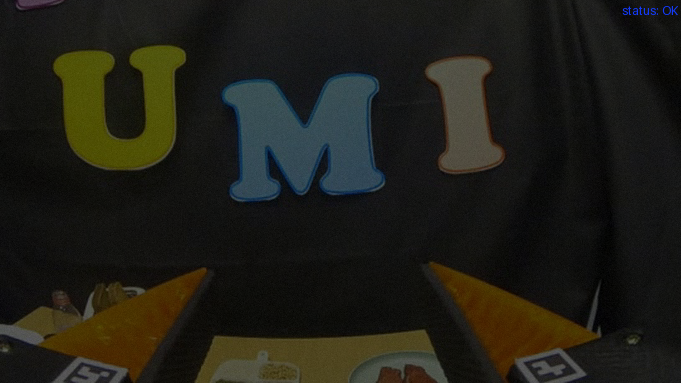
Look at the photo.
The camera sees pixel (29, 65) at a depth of 75 cm.
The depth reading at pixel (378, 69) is 88 cm.
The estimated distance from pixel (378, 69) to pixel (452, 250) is 51 cm.
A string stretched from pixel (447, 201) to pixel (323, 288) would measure 36 cm.
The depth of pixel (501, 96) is 92 cm.
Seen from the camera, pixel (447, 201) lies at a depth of 93 cm.
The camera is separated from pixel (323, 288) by 93 cm.
